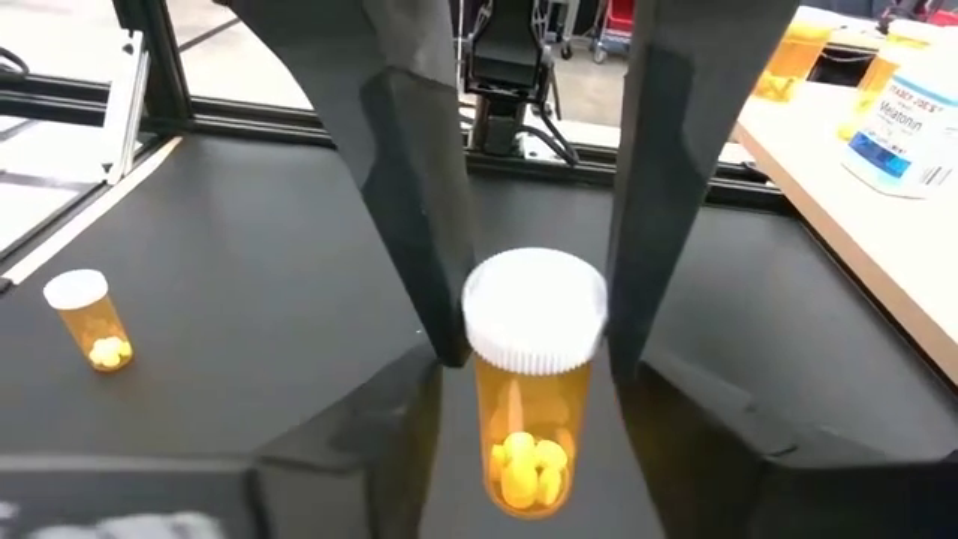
* **Image vertical correction to aim the jaws at the white cap at pixel (533,292):** up
